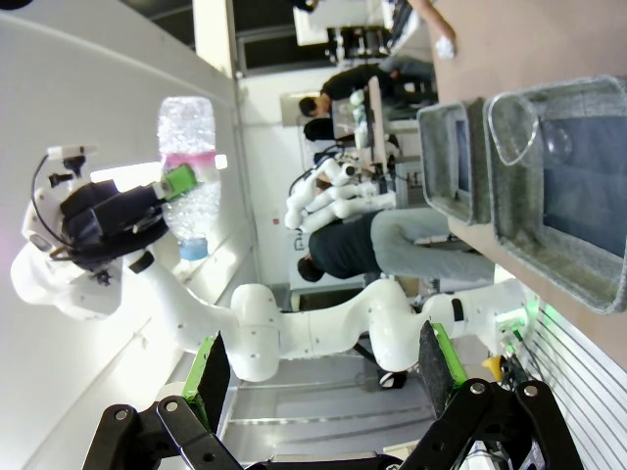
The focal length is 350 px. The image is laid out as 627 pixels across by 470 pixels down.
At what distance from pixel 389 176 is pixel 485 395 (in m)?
2.276

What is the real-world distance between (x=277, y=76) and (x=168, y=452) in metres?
6.893

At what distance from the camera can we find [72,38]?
174.3 centimetres

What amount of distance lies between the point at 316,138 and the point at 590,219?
563.1 cm

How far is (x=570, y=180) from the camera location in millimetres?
380

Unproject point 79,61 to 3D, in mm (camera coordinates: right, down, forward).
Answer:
(-1609, -1253, 1883)

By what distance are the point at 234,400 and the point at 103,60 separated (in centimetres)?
374.0

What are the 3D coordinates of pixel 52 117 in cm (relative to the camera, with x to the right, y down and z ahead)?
(-157.1, -75.1, 167.1)

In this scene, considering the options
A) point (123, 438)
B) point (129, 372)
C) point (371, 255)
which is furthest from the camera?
point (129, 372)

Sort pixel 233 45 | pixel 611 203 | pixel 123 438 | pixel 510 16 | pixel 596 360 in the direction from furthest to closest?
pixel 233 45 > pixel 596 360 > pixel 510 16 > pixel 611 203 > pixel 123 438

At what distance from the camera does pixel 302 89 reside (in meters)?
6.227

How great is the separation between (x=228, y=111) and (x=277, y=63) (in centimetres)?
136.6

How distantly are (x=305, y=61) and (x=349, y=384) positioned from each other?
5482 mm

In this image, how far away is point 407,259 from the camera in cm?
193.7

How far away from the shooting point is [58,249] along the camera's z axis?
1.087 ft

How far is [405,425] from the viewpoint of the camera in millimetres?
3488

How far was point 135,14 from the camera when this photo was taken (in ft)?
8.420

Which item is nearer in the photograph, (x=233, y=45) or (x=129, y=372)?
(x=129, y=372)

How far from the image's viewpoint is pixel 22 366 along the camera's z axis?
4.162 feet

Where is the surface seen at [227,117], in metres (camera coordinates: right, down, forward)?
(-1.446, -2.124, 5.787)

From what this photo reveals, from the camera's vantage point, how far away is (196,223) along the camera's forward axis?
1.169 feet

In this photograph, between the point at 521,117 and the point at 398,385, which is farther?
the point at 398,385

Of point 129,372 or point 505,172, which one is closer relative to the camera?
point 505,172
